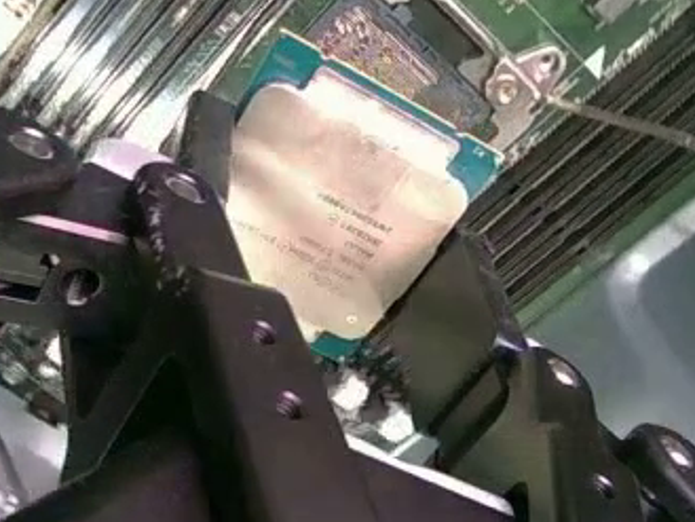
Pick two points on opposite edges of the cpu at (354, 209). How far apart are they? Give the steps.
Real span ~ 4.1 cm
Edge pixels: (233, 133), (430, 257)
Span in pixels = sqrt((430 - 233)**2 + (257 - 133)**2) = 233 px
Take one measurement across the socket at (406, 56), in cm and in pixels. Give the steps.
Real span ~ 5.1 cm
Edge pixels: (326, 8), (489, 106)
Span in pixels = sqrt((489 - 326)**2 + (106 - 8)**2) = 190 px
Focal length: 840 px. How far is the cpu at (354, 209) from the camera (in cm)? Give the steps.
Depth = focal length * real span / span in pixels = 840 * 4.1 / 233 = 14.8 cm
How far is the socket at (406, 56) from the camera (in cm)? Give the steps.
Depth = focal length * real span / span in pixels = 840 * 5.1 / 190 = 22.5 cm
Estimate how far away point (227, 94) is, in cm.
22.4
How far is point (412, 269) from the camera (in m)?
0.149
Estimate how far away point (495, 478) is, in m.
0.105
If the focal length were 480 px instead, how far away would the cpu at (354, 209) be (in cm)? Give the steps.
Depth = focal length * real span / span in pixels = 480 * 4.1 / 233 = 8.4 cm
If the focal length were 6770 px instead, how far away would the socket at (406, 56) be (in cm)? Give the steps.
Depth = focal length * real span / span in pixels = 6770 * 5.1 / 190 = 181.7 cm
